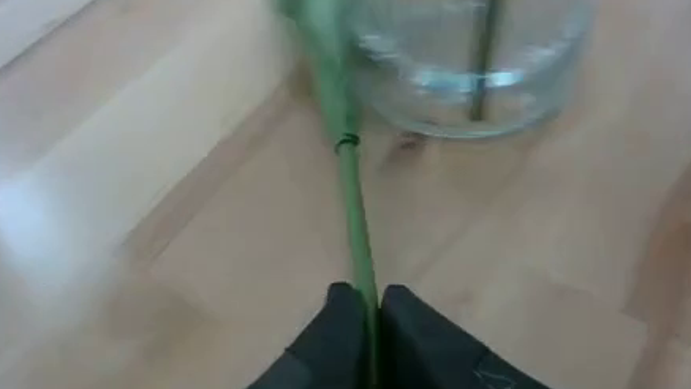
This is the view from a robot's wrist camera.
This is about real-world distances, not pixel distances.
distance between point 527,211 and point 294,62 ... 8.5 cm
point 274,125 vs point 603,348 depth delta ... 4.4 cm
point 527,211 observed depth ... 12.4 cm
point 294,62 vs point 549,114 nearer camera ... point 549,114
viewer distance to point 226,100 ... 15.5 cm
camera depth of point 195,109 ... 15.4 cm
